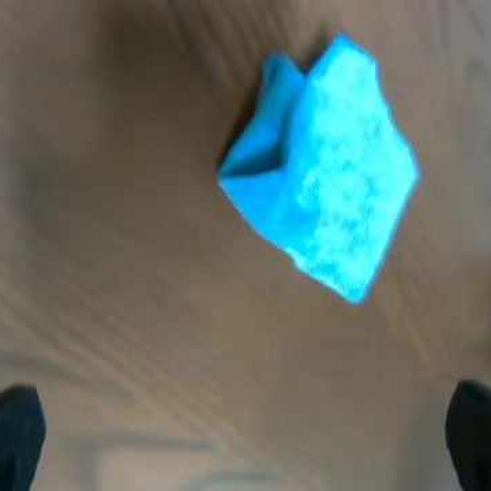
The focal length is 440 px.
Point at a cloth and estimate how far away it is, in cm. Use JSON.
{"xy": [319, 171], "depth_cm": 29.0}
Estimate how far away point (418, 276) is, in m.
0.456
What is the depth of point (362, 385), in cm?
43.7
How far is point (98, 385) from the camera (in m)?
0.263
